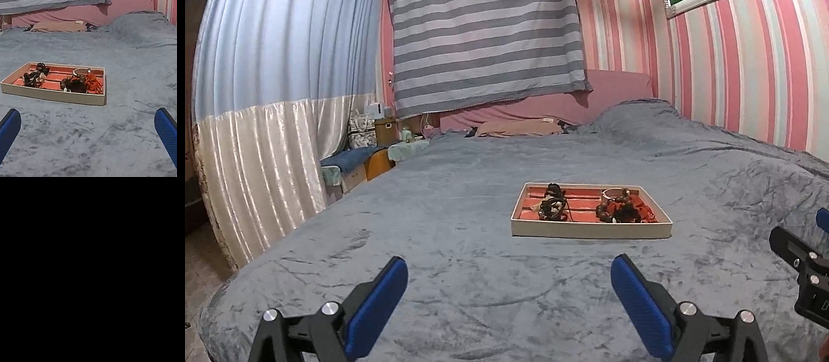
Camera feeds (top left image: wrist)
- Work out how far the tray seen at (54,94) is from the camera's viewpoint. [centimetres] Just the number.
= 46.3
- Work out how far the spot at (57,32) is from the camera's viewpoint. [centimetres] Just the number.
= 169.7
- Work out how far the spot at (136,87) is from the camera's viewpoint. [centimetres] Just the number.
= 54.8
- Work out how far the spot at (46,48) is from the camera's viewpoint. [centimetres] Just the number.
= 104.0
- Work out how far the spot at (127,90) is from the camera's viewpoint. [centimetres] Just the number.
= 53.6
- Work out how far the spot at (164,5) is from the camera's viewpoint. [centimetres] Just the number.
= 172.2
